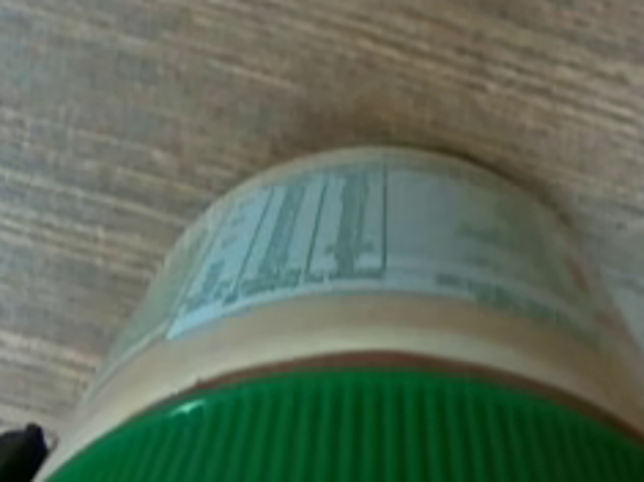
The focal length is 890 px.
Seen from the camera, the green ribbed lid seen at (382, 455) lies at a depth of 2.5 inches.
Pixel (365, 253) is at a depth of 3.4 inches.
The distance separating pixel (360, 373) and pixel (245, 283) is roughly 0.8 inches.
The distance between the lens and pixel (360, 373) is 2.7 inches.
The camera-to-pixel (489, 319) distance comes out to 3.1 inches.
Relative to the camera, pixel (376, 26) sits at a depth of 4.6 inches.
